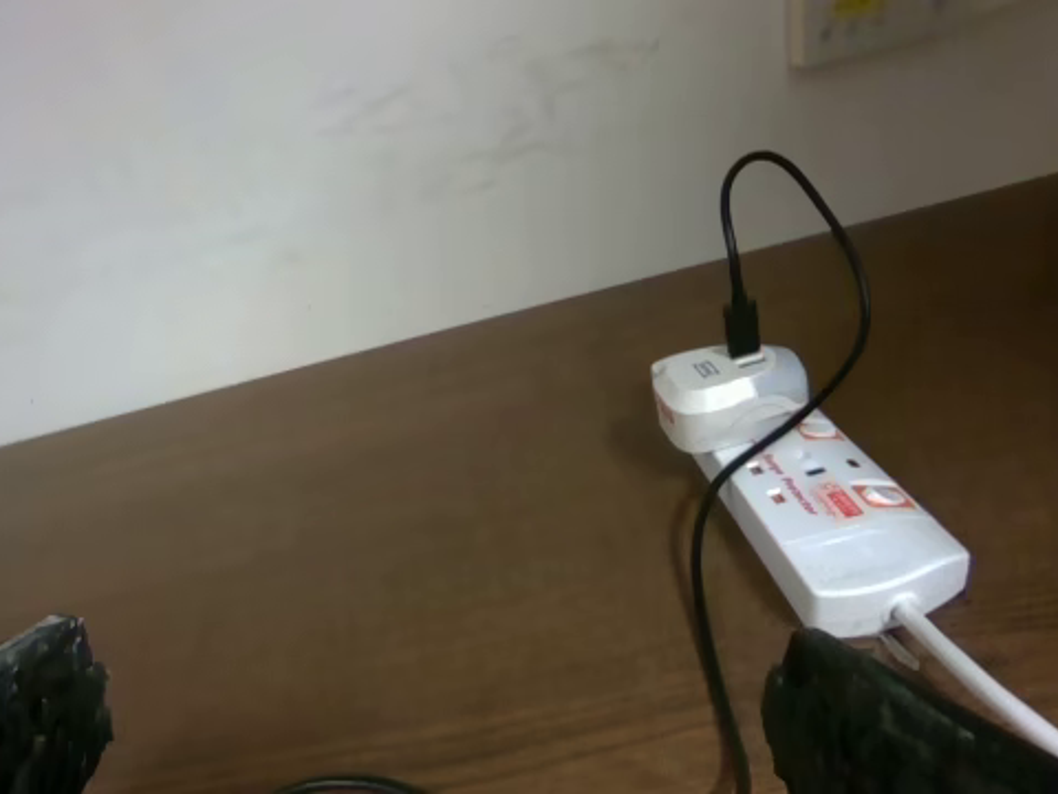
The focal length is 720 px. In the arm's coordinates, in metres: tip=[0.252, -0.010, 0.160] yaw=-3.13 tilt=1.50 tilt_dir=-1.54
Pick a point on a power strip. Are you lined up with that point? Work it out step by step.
Power strip: at (838, 512)
Spot straight below the gripper: below the image
Gap right in the image ≈ 0.132 m
Gap up in the image ≈ 0.173 m
Image right, in the arm's axes = (cos(yaw), sin(yaw)) = (cos(-3.13), sin(-3.13)) = (-1.000, -0.012)
Image up, in the arm's axes = (-sin(yaw), cos(yaw)) = (0.012, -1.000)
Move = gap right · image right + gap up · image up = 0.132 · (-1.000, -0.012) + 0.173 · (0.012, -1.000) = (-0.130, -0.175) m
Goal = tip + move = (0.252, -0.010) + (-0.130, -0.175) = (0.122, -0.185) m
Distance to move = √((-0.130)² + (-0.175)²) = 0.218 m
Lined up (within 0.02 m)? 0.218 ≥ 0.02, so no
